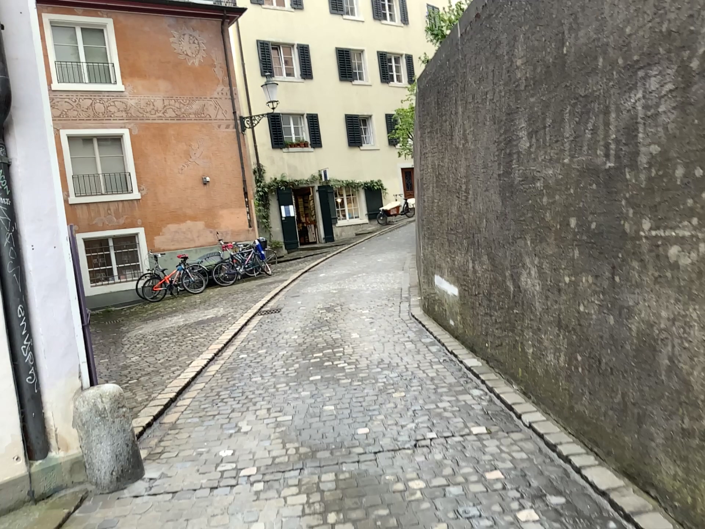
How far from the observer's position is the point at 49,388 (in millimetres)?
3219

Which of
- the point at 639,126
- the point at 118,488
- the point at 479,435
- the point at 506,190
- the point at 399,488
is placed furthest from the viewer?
the point at 506,190

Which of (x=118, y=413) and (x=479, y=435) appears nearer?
(x=118, y=413)

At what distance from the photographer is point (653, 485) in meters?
2.56

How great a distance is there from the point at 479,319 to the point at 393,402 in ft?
3.51

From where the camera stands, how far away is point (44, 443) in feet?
10.4

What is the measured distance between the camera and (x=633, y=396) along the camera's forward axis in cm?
268

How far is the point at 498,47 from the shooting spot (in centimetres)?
427

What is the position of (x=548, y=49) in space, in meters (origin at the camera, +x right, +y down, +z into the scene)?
(1.19, -1.27, 3.46)

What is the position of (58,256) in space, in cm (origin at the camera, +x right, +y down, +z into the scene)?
(-161, -5, 328)

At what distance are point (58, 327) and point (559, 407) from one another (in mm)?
2905

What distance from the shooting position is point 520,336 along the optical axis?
4.04 m

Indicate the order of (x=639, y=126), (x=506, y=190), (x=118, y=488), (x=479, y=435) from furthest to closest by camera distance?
(x=506, y=190) > (x=479, y=435) > (x=118, y=488) > (x=639, y=126)

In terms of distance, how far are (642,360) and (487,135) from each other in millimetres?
2420

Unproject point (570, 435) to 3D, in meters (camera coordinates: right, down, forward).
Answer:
(1.26, 0.96, 3.31)

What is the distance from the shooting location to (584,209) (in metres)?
3.10

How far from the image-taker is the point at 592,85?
297 centimetres

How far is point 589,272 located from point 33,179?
9.87 ft

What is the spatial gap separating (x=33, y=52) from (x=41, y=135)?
0.46 meters

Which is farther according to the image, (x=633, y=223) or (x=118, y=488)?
(x=118, y=488)

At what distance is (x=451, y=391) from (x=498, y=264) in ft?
3.38

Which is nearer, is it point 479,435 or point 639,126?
point 639,126

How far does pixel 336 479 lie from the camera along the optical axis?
127 inches
